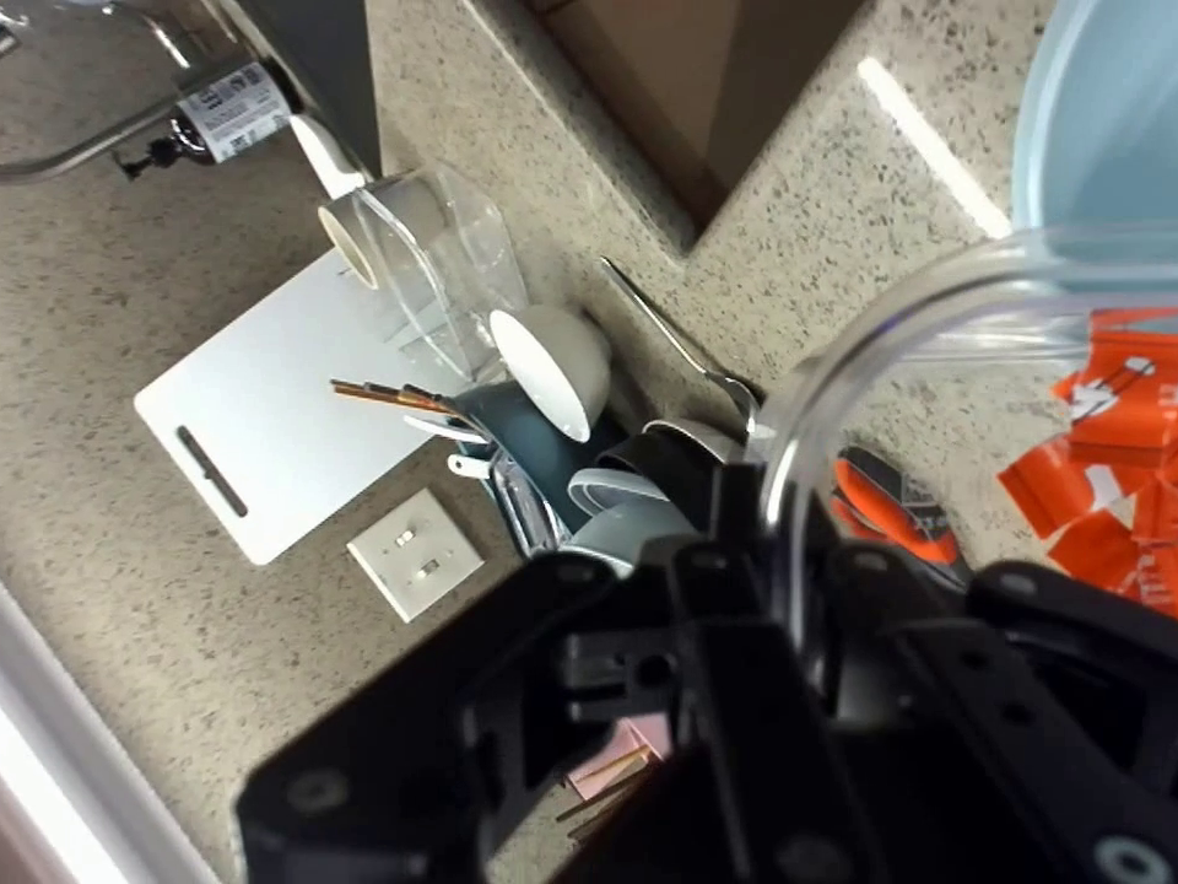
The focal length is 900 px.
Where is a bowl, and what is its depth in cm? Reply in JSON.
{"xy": [551, 345], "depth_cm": 67.3}
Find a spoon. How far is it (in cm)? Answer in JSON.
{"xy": [731, 384], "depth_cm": 56.8}
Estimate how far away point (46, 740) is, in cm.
88.4
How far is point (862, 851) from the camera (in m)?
0.070
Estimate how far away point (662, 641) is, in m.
0.121
